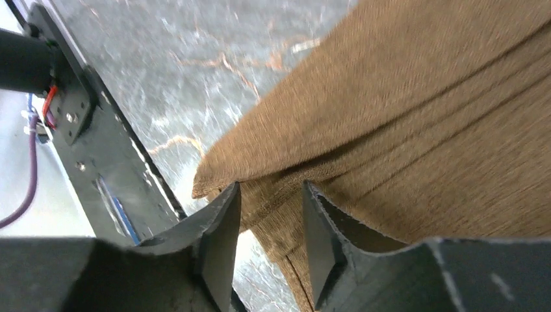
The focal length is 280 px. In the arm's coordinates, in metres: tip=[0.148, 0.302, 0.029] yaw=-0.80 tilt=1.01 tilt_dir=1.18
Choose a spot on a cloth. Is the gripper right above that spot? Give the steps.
Cloth: at (404, 119)
Where the gripper would land: (281, 186)
Gap right in the picture ≈ 0.064 m
Gap up in the picture ≈ 0.034 m
Picture right, in the arm's axes = (cos(yaw), sin(yaw)) = (cos(-0.80), sin(-0.80)) = (0.697, -0.717)
Picture up, in the arm's axes = (-sin(yaw), cos(yaw)) = (0.717, 0.697)
Move = gap right × picture right + gap up × picture up = 0.064 × (0.697, -0.717) + 0.034 × (0.717, 0.697) = (0.069, -0.022) m
Goal = tip + move = (0.148, 0.302) + (0.069, -0.022) = (0.217, 0.280) m
Length of the move = √(0.069² + (-0.022)²) = 0.072 m
Lined up (within 0.02 m)? 0.072 ≥ 0.02, so no
